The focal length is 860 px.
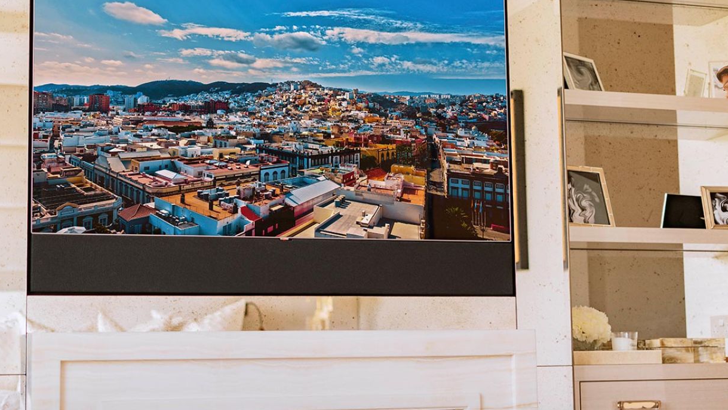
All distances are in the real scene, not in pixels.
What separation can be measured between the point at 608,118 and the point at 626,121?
90 millimetres

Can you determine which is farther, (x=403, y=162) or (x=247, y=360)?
(x=403, y=162)

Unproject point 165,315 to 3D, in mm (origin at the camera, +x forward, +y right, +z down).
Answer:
(2851, -664, 369)

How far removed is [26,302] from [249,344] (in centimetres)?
74

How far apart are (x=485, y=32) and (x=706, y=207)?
117cm

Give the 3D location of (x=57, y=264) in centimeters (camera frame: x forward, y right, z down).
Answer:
(277, -100, 19)

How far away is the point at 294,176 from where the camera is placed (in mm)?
3059

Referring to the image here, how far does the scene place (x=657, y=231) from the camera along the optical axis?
335 centimetres

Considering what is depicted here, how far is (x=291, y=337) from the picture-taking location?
273 cm

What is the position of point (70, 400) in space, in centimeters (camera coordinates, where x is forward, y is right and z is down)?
(254, -88, 58)

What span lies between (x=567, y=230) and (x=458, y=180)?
0.45 m

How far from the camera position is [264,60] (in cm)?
306

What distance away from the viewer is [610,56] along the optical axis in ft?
11.7

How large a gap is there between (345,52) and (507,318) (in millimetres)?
1143

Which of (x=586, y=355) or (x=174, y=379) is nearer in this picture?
(x=174, y=379)

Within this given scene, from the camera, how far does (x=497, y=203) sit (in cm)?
323

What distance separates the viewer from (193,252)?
2907 mm

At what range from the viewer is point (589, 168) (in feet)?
11.3

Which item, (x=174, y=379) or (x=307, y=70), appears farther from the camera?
(x=307, y=70)

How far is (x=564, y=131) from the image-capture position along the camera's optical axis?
3.27 metres

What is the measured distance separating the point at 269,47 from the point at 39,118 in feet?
2.72
